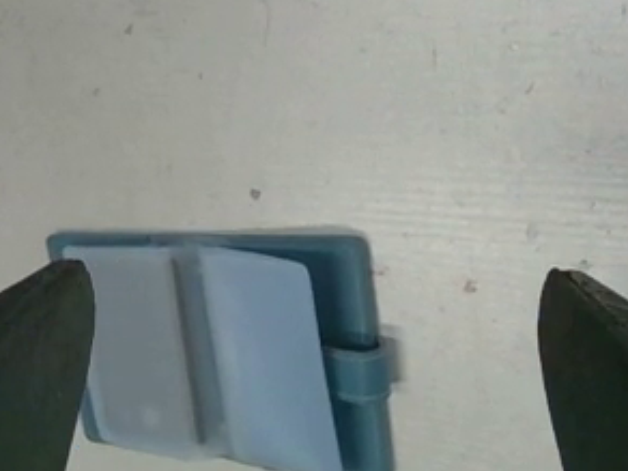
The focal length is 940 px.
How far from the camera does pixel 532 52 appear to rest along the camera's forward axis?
31.4 centimetres

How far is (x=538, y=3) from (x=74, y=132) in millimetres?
212

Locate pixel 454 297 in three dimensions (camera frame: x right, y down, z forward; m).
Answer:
(0.053, 0.023, 0.354)

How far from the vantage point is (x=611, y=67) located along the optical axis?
304 mm

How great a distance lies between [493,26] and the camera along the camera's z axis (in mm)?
317

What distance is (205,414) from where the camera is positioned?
0.413 m

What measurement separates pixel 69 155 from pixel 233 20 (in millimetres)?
107

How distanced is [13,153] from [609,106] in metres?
0.268

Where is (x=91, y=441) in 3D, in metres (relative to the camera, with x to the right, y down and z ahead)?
(-0.108, 0.100, 0.464)

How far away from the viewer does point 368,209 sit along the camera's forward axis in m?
0.360

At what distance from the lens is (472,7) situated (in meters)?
0.318

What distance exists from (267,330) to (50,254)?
0.123 metres

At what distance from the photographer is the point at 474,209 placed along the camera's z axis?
34.1cm

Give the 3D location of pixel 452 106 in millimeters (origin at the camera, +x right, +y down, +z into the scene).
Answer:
(50, -47, 333)

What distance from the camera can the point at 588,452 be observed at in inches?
4.87

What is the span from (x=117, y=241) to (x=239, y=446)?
0.104 meters

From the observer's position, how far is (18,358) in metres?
0.114

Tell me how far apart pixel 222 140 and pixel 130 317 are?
0.092 meters
